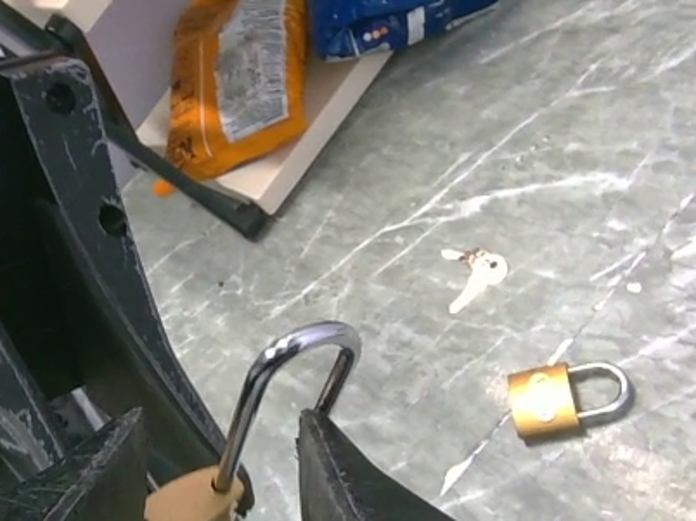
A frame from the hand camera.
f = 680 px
In this image, the loose silver key near (475,272) sits on the gripper's right.
The axial distance from the jaws to the loose silver key near (475,272) is 226 mm.
